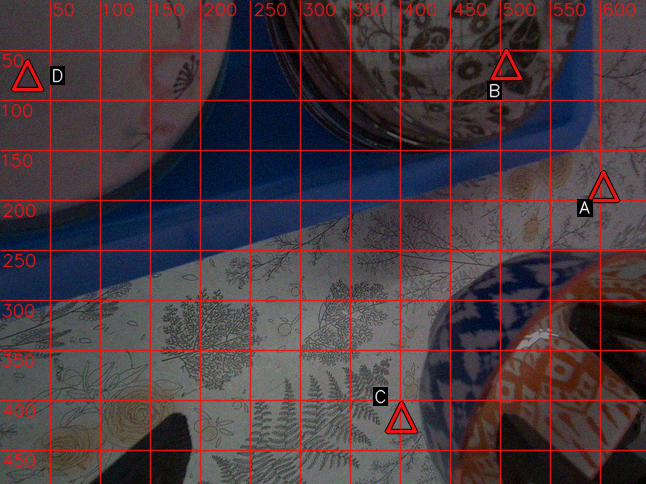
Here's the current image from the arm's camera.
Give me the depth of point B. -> roughly 13.2 centimetres
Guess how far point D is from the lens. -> roughly 14.1 centimetres
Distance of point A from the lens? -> roughly 28.5 centimetres
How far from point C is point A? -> roughly 27.6 centimetres
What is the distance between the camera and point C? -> roughly 26.0 centimetres
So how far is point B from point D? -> roughly 19.9 centimetres
